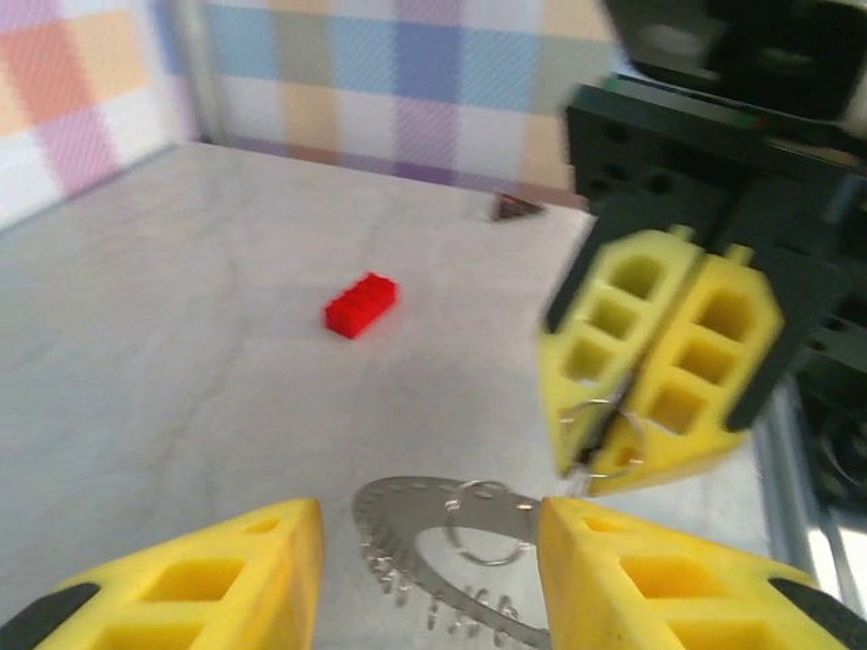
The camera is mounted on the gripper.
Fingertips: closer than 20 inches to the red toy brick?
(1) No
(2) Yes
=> (2)
